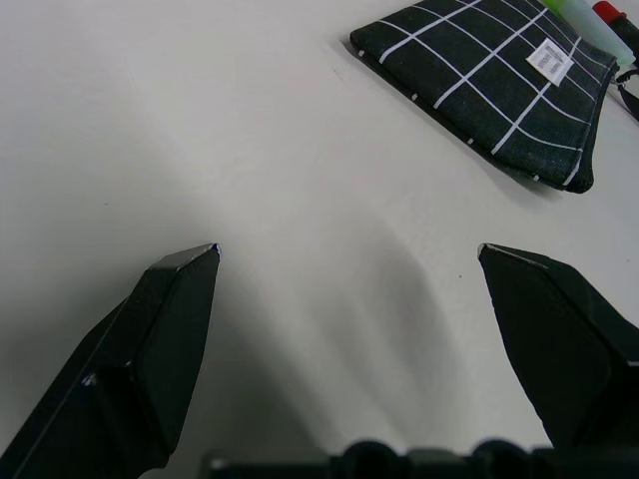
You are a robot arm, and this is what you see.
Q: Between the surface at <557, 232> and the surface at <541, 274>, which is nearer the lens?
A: the surface at <541, 274>
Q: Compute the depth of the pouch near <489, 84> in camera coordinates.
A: 20.0 centimetres
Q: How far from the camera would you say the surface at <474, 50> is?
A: 20.9 centimetres
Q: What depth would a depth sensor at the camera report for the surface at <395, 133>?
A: 17.3 centimetres
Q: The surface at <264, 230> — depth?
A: 12.2 centimetres
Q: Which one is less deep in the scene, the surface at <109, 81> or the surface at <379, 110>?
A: the surface at <109, 81>
